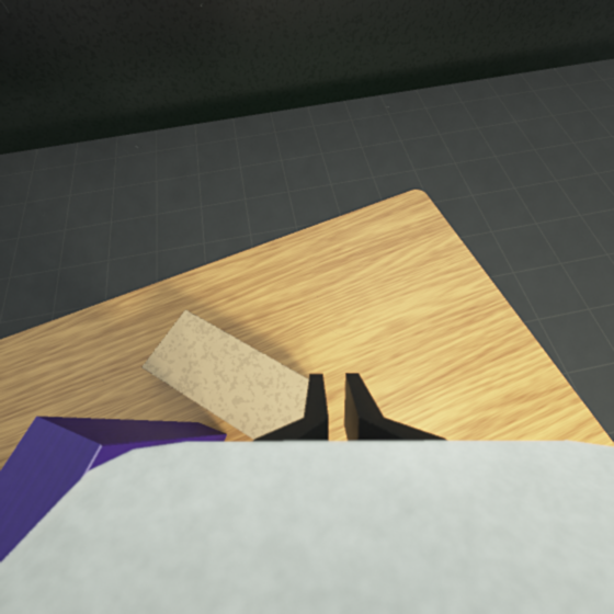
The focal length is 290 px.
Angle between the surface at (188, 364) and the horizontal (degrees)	0
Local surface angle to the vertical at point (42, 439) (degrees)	90
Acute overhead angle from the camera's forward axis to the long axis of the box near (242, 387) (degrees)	57
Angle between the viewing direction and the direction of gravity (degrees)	22
